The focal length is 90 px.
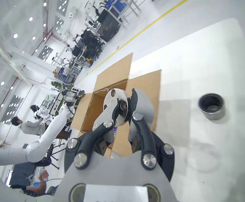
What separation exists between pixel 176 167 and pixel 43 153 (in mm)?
731

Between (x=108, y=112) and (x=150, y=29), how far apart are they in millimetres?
2414

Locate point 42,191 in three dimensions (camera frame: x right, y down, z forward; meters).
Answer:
(-0.689, 0.827, 0.707)

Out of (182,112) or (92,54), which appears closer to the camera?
(182,112)

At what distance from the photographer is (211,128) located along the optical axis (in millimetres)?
226

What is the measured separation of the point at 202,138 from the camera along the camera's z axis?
0.23 meters

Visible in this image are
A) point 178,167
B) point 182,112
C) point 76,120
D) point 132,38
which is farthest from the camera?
point 132,38

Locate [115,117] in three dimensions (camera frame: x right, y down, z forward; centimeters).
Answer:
(-0.5, 2.3, 10.7)

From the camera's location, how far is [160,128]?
0.34 m

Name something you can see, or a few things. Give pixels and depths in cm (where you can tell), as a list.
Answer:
- dark cup [212,107]: 21.2 cm
- round metal flange [111,99]

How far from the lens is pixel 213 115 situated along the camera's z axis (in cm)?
19.7

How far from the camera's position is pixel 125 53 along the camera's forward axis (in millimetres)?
2334

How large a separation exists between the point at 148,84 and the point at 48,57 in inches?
277.91

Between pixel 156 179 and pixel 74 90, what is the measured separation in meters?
0.69

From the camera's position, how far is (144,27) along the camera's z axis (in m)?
2.09

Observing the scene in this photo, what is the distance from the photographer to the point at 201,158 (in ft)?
0.72

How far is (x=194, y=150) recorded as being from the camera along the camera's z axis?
0.24 meters

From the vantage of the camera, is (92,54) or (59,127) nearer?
(59,127)
